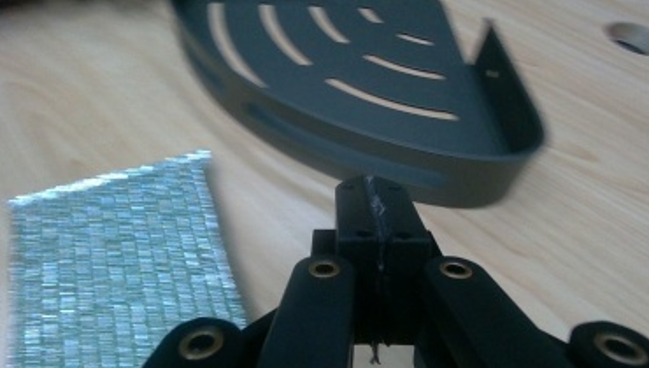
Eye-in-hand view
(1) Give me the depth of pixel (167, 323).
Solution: Roughly 16.1 centimeters
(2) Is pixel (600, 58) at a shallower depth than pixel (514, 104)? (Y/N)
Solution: N
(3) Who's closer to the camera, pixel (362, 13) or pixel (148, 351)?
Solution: Pixel (148, 351)
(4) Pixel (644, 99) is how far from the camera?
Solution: Roughly 26.9 centimeters
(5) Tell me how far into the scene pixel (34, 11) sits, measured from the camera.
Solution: Roughly 28.9 centimeters
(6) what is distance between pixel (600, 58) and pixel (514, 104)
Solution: Roughly 14.4 centimeters
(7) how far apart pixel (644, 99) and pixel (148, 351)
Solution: Roughly 34.7 centimeters
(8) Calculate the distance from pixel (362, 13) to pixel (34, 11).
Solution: Roughly 25.0 centimeters
